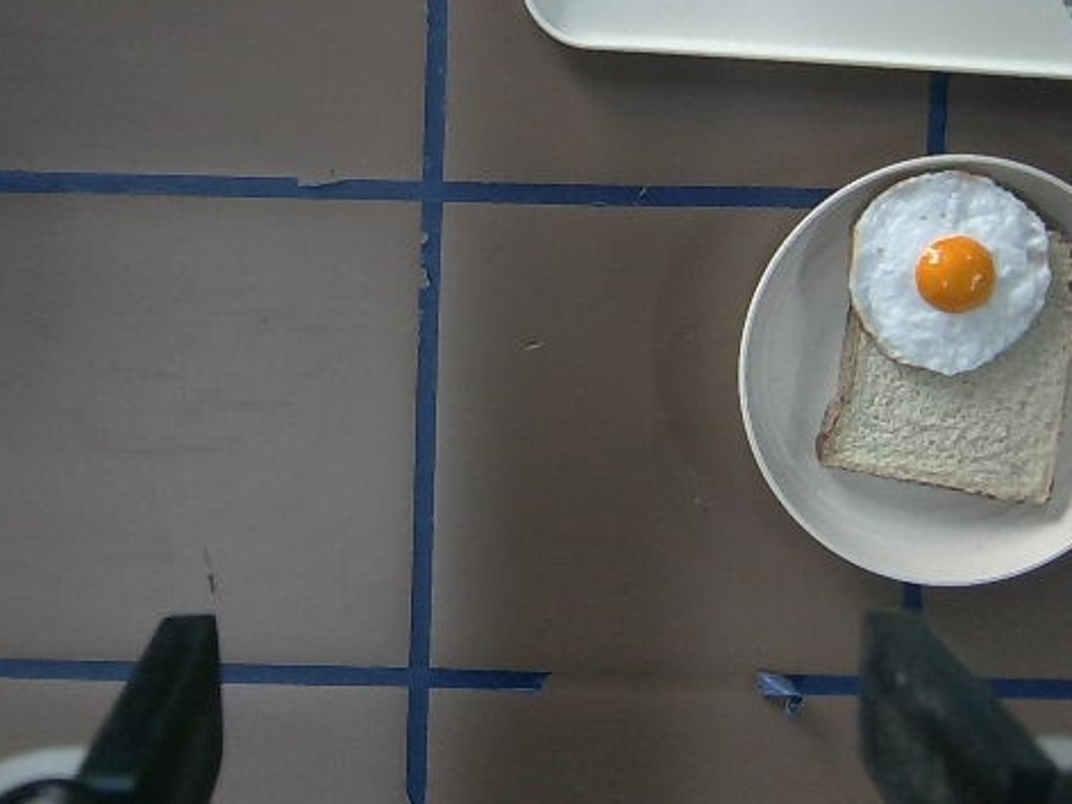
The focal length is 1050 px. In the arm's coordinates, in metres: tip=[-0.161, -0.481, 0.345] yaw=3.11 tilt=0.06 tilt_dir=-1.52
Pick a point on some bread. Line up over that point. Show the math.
Bread: pixel (975, 430)
Spot straight below the gripper: (479, 347)
Offset right in the image ≈ 0.233 m
Offset up in the image ≈ -0.038 m
Image right, in the arm's axes = (cos(yaw), sin(yaw)) = (cos(3.11), sin(3.11)) = (-1.000, 0.032)
Image up, in the arm's axes = (-sin(yaw), cos(yaw)) = (-0.032, -1.000)
Move = offset right · image right + offset up · image up = 0.233 · (-1.000, 0.032) + (-0.038) · (-0.032, -1.000) = (-0.232, 0.045) m
Goal = tip + move = (-0.161, -0.481) + (-0.232, 0.045) = (-0.393, -0.436) m
Length of the move = √((-0.232)² + 0.045²) = 0.236 m
Lined up to begin with (within 0.02 m)? 0.236 ≥ 0.02, so no
